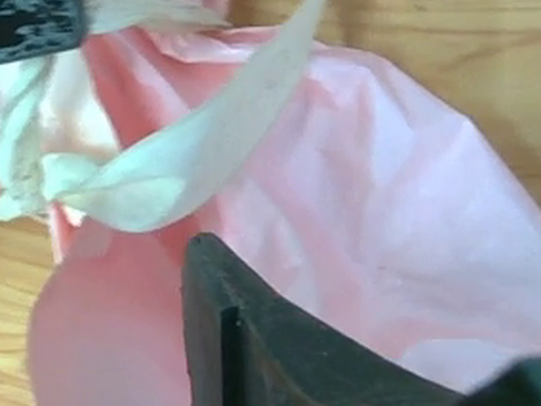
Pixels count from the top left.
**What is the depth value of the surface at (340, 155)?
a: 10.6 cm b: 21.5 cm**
b

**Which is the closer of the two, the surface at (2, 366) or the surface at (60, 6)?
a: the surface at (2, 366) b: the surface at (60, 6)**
b

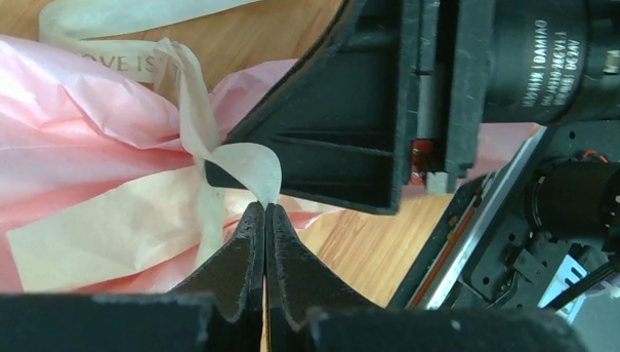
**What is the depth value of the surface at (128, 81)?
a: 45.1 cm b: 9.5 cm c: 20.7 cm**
c

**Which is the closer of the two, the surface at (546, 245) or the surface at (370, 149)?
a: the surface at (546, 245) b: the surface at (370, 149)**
b

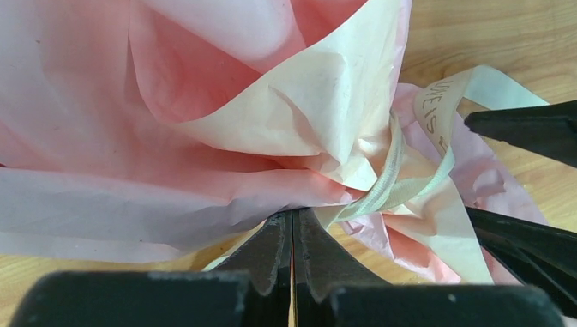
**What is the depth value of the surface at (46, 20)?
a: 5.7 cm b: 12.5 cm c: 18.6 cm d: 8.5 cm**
b

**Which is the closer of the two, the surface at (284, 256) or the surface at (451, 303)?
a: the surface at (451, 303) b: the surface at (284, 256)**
a

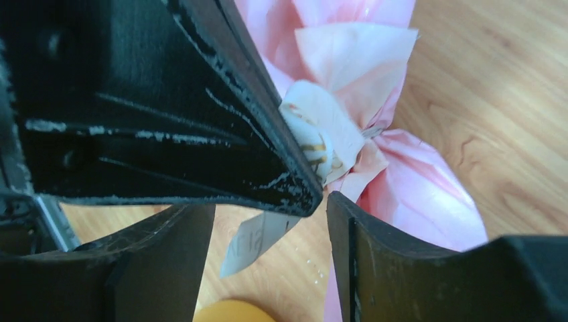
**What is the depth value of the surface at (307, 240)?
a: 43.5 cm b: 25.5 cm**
b

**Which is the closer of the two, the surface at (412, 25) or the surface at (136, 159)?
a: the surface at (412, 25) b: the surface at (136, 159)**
b

